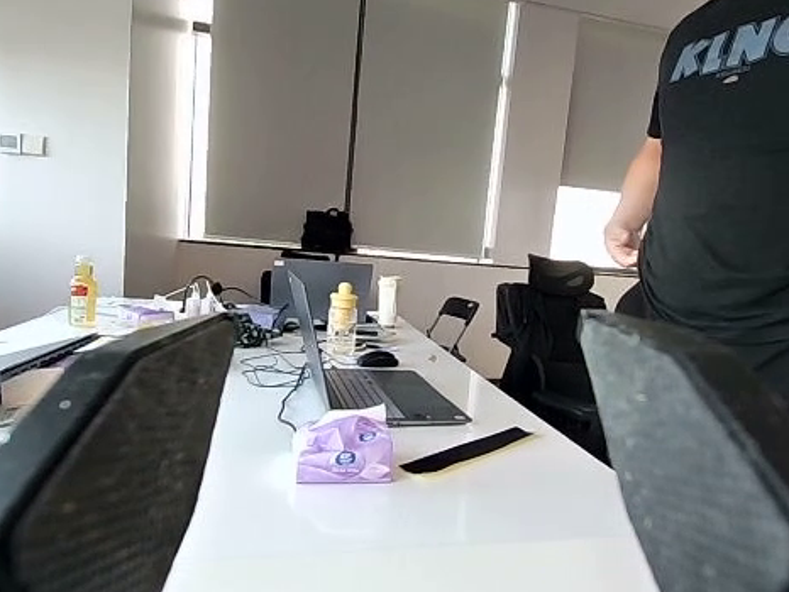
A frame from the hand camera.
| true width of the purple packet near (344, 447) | 0.1 m. |
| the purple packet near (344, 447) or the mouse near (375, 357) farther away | The mouse. |
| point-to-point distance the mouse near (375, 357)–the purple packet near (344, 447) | 0.6 m. |
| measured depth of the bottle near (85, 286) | 1.4 m. |
